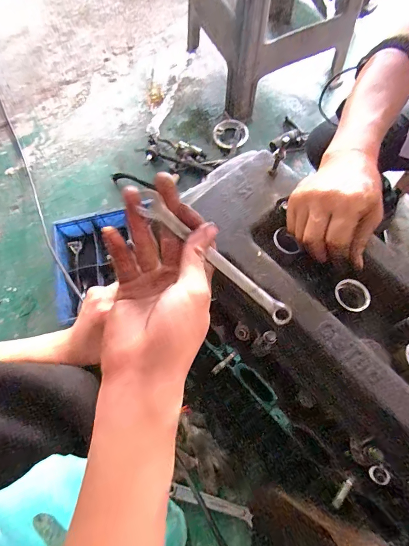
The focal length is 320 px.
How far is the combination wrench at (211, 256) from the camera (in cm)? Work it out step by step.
Edge pixels: (141, 194), (288, 322)
Real size across the view: about 15.6 cm
Size in the image = sqrt((288 - 141)^2 + (322 - 194)^2) = 195 px
Depth = focal length * real size / size in the image = 320 * 15.6 / 195 = 25.6 cm
